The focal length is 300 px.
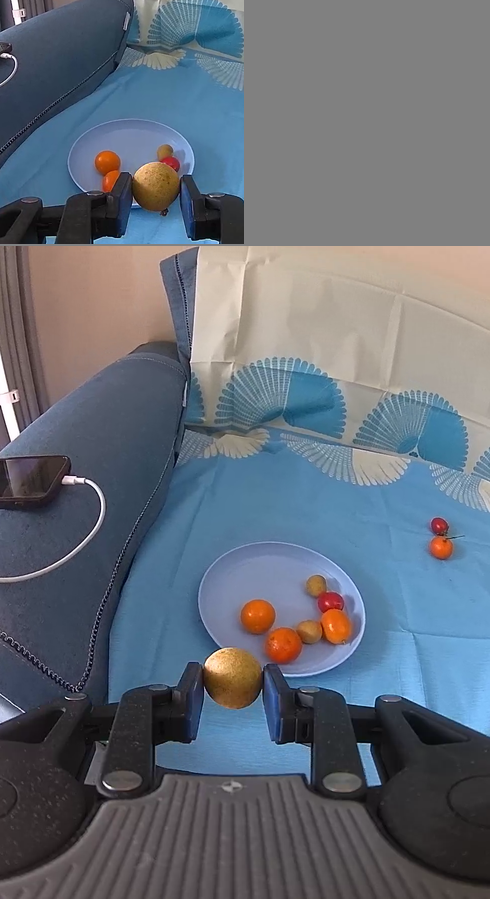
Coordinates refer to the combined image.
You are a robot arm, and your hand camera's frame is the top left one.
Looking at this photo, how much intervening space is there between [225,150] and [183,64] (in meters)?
0.324

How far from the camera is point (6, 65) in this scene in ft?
1.541

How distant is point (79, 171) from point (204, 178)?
193mm

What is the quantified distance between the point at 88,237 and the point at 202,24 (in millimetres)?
736

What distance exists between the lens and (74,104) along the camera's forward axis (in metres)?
0.636

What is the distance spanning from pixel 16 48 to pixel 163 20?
410 millimetres

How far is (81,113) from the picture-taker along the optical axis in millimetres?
581

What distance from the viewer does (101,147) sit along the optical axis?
1.645 feet

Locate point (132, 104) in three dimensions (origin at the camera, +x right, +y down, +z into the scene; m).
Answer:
(0.021, -0.035, 0.615)

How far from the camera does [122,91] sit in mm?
652

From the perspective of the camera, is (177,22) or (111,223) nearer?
(111,223)

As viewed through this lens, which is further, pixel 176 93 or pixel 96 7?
pixel 96 7

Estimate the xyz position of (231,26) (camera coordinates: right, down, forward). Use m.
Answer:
(0.274, -0.241, 0.691)

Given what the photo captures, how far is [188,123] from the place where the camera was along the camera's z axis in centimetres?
55.9

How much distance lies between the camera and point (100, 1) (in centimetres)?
77.2

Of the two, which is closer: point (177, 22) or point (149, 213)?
point (149, 213)

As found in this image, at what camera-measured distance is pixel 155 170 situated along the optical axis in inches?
5.20
